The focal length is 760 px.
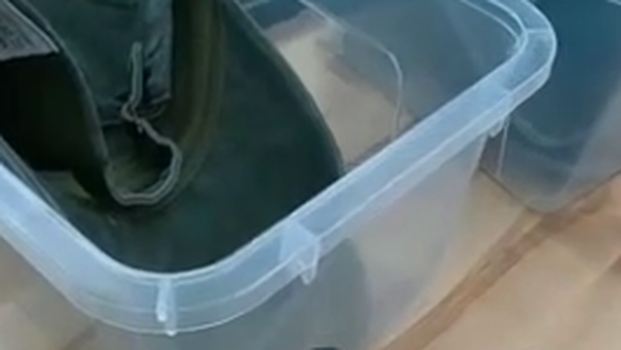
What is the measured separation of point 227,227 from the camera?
1.075 feet

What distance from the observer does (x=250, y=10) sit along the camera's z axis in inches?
14.14

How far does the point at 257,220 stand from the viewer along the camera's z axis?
33.5cm

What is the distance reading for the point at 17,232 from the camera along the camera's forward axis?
0.196m

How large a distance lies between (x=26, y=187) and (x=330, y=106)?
17.8 centimetres

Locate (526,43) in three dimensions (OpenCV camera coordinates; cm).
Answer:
(7.4, -4.5, 25.9)

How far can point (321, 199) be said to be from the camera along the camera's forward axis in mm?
208

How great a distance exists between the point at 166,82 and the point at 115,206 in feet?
0.230

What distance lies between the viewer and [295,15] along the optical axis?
1.141ft

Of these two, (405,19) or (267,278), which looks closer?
(267,278)

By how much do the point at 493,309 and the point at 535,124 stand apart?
0.315 ft

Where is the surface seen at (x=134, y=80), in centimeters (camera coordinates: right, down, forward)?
(-7.5, -4.0, 33.6)

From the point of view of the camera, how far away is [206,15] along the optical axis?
0.346m

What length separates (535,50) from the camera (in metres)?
0.257

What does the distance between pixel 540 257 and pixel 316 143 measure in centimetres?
13.4

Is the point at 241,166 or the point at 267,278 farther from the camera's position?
the point at 241,166

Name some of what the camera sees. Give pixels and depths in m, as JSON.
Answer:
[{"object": "green-hat bin", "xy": [318, 236], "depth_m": 0.199}]
